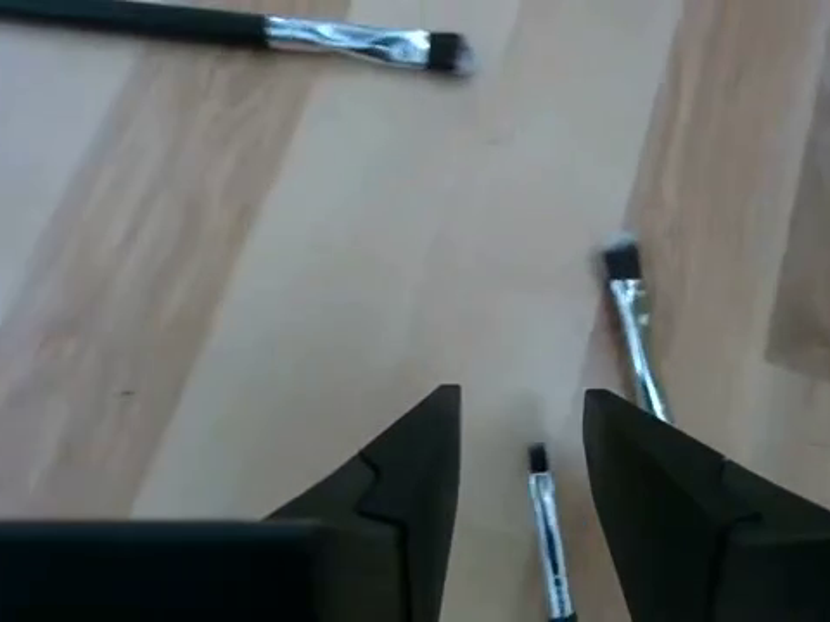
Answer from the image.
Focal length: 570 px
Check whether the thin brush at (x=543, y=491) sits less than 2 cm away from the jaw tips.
No

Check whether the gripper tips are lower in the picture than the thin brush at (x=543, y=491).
No

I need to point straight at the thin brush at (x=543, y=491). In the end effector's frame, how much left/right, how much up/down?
Right: 0.6 cm, then down: 2.8 cm

